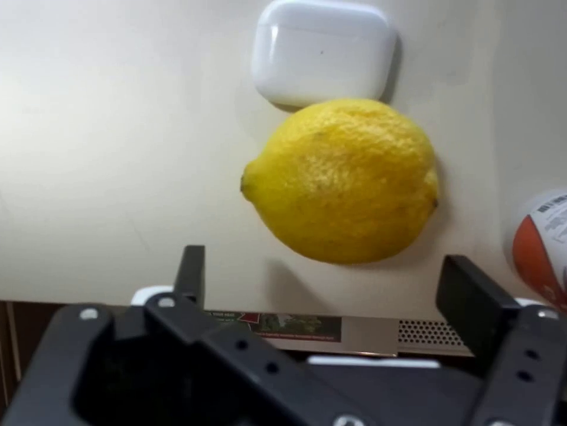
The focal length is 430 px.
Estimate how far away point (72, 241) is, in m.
0.235
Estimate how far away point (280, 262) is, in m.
0.221
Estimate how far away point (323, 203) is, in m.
0.156
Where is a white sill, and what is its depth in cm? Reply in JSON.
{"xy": [47, 195], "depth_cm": 23.2}
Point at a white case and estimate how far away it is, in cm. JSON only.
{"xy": [322, 57], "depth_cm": 18.5}
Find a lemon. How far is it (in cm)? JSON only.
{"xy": [342, 184], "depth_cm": 15.3}
